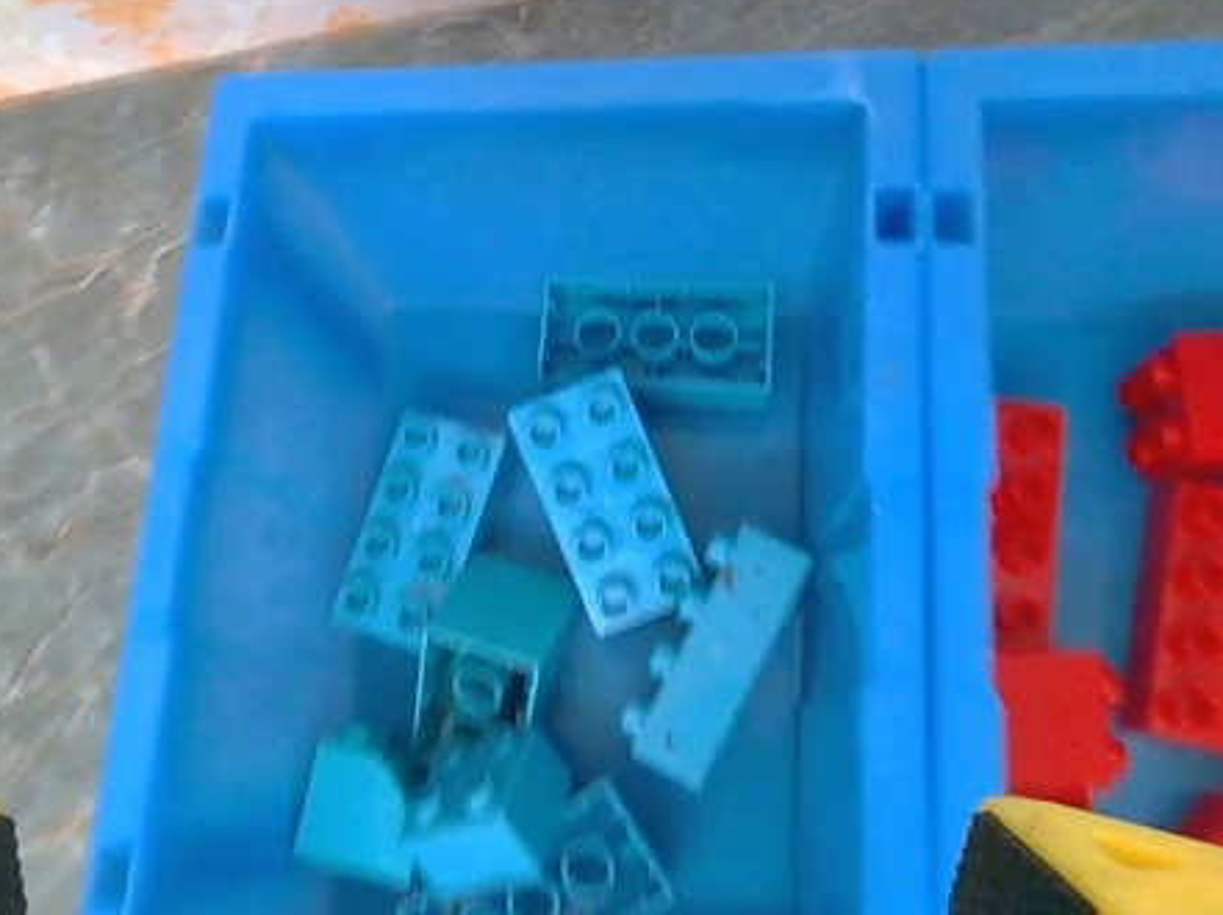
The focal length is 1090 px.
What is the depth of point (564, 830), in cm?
27.1
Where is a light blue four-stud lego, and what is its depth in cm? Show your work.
Position in the image: (436, 478)
Edges: (382, 639), (457, 425)
Span in pixels = √((457 - 382)² + (639 - 425)²) = 227 px
Actual span ≈ 6.3 cm
Distance from the camera = focal length × actual span / span in pixels = 1090 × 6.3 / 227 = 30.3 cm
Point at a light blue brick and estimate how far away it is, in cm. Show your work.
Position in the image: (586, 450)
Edges: (560, 391), (655, 616)
Span in pixels = √((655 - 560)² + (616 - 391)²) = 244 px
Actual span ≈ 6.3 cm
Distance from the camera = focal length × actual span / span in pixels = 1090 × 6.3 / 244 = 28.1 cm
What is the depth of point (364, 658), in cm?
30.4
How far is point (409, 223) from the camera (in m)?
0.283
